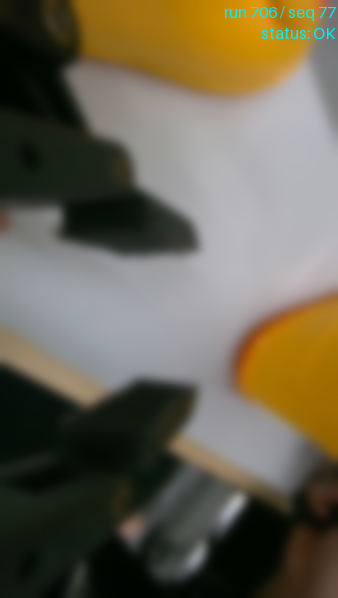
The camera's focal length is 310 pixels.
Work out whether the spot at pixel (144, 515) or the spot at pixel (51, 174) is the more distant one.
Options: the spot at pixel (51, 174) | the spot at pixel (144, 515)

the spot at pixel (144, 515)

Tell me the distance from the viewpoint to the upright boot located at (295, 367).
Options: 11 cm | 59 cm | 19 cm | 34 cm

19 cm

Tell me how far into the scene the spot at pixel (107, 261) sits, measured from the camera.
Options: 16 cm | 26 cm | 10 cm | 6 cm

16 cm

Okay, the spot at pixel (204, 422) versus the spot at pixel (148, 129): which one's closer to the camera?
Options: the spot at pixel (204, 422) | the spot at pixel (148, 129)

the spot at pixel (148, 129)

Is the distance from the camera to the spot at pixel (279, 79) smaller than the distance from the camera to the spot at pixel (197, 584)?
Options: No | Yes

Yes

